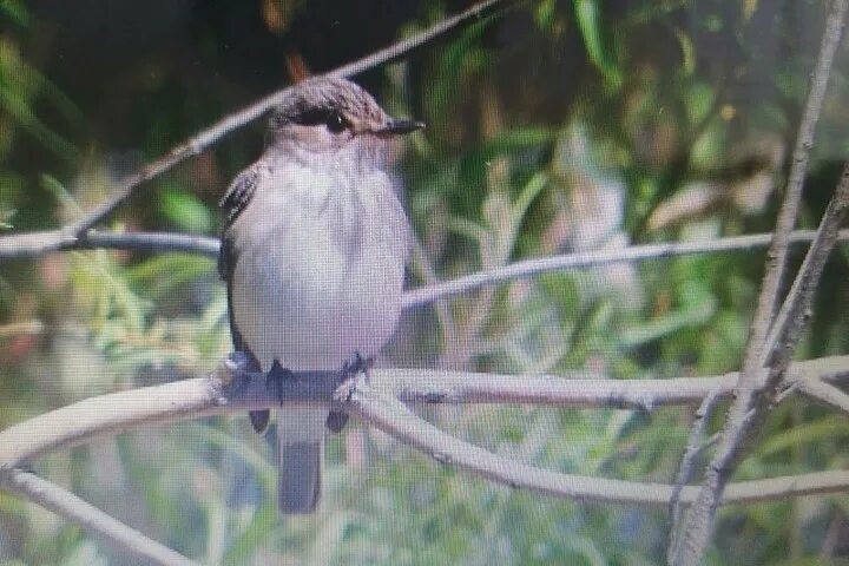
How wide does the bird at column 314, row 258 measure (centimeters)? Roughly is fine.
5 cm wide.
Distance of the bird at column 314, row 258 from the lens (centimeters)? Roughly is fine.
Looks like 42 cm.
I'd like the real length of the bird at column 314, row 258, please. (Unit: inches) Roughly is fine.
close to 5 in
